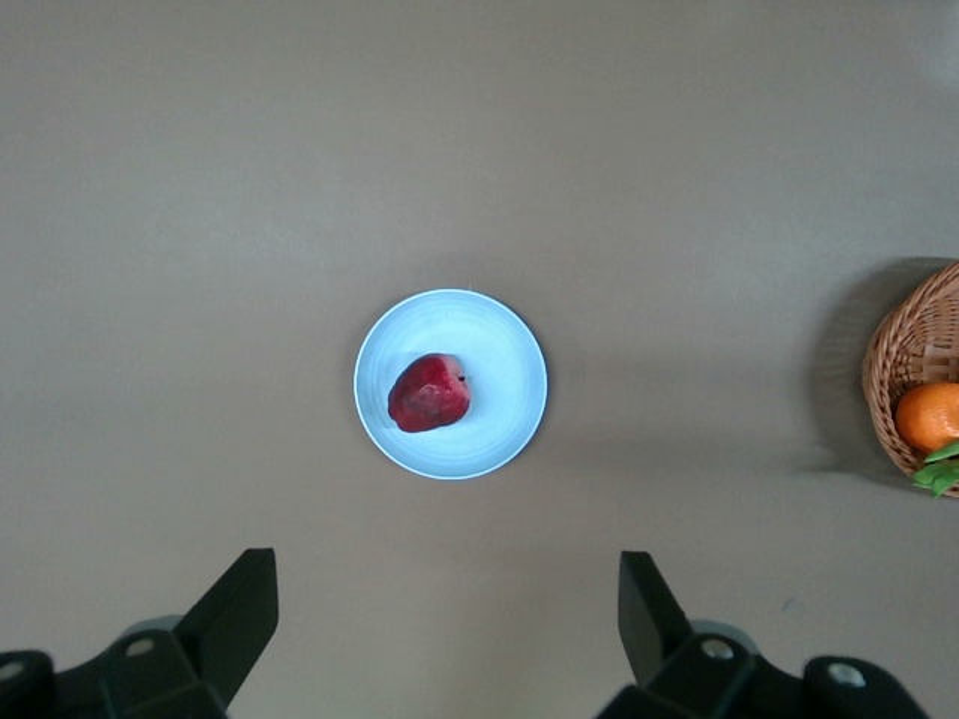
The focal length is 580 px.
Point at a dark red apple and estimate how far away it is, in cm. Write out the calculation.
Pixel: (430, 390)
Opposite edges: (389, 406), (464, 381)
Apparent size = √((464 - 389)² + (406 - 381)²) = 79 px
Physical size ≈ 7.9 cm
Depth = focal length · physical size / apparent size = 580 · 7.9 / 79 = 58.0 cm
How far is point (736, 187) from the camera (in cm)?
59.6
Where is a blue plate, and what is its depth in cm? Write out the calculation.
Pixel: (460, 322)
Opposite edges: (354, 384), (546, 384)
Apparent size = 546 - 354 = 192 px
Physical size ≈ 19.8 cm
Depth = focal length · physical size / apparent size = 580 · 19.8 / 192 = 59.8 cm
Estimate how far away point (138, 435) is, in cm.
63.2
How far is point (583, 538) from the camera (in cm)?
64.4
